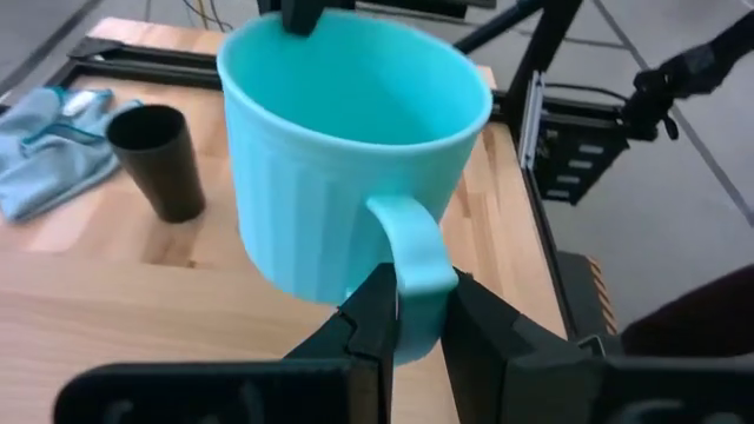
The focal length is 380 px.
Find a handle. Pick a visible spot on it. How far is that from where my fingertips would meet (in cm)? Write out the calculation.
Where the fingertips would meet: at (415, 282), depth ~ 11.0 cm
Handle: at (425, 272), depth ~ 8.9 cm
Ahead = object depth - fingertip depth = 8.9 - 11.0 = -2.1 cm
Right of the fingertips ~ 0.1 cm
Down from the fingertips ~ -0.6 cm
Distance = sqrt(ahead**2 + right**2 + down**2) = sqrt((-2.1)**2 + 0.1**2 + (-0.6)**2) = 2.2 cm
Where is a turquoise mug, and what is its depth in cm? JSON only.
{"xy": [359, 100], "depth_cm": 16.9}
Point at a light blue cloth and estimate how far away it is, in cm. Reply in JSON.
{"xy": [59, 159], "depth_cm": 46.1}
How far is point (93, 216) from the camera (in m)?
0.447
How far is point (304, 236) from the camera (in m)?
0.124
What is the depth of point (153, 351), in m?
0.239
